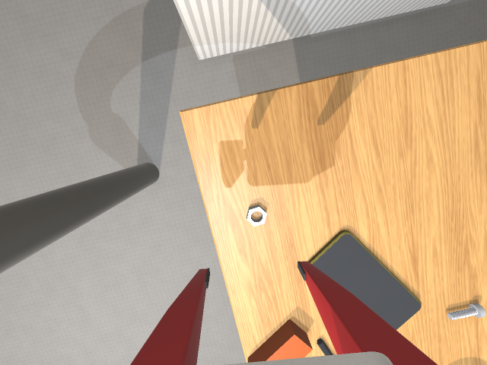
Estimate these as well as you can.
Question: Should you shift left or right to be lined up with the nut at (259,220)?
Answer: Right

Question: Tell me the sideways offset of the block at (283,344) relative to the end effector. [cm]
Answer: 4.2 centimetres to the right

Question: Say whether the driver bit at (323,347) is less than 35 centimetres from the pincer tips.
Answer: Yes

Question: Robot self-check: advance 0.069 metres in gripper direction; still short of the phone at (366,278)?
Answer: Yes

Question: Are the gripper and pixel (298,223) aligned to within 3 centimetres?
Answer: No

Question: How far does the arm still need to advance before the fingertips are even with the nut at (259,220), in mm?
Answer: 105 millimetres

